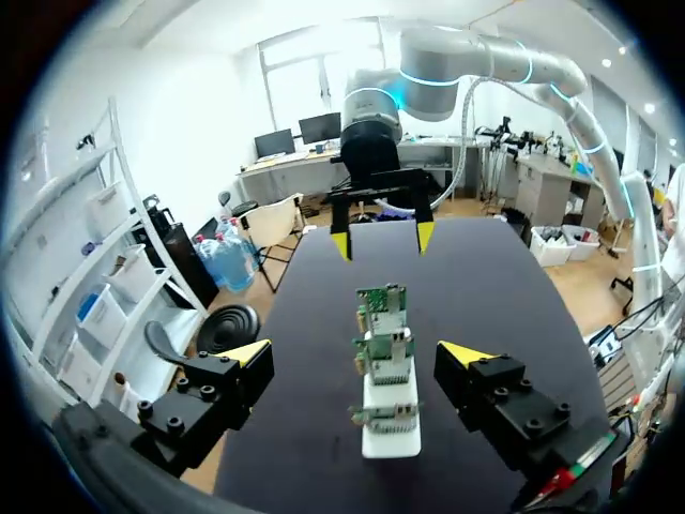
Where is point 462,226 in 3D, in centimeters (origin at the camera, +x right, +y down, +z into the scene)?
(34.3, -11.1, 64.0)

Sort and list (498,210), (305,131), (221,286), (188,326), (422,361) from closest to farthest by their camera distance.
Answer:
(422,361), (188,326), (221,286), (498,210), (305,131)

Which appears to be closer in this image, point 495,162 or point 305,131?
point 495,162

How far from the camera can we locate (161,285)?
1.000 m

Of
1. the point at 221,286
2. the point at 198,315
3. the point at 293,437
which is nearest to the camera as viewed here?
the point at 293,437

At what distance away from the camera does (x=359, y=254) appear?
597 mm

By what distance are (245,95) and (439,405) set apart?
3.720 metres

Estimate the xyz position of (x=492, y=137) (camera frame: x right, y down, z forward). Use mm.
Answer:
(1532, -1363, 1842)

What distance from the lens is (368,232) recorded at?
68.0cm

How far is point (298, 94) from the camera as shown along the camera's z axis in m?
2.421

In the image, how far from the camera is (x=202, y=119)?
5.657 ft

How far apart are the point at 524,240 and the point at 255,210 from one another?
225.1 centimetres

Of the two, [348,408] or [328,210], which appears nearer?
[348,408]

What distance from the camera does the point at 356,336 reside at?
1.306 feet

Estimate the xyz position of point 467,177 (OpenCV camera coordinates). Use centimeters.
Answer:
(151.3, -112.2, 256.6)

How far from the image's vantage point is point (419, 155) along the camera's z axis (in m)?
2.536

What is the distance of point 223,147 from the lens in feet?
7.083

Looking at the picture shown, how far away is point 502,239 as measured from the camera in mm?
557

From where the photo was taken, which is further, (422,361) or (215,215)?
(215,215)

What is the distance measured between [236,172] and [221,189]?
1.217 ft

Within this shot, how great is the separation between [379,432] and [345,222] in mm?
260

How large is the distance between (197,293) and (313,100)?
274.6 centimetres

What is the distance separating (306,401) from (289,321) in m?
0.181
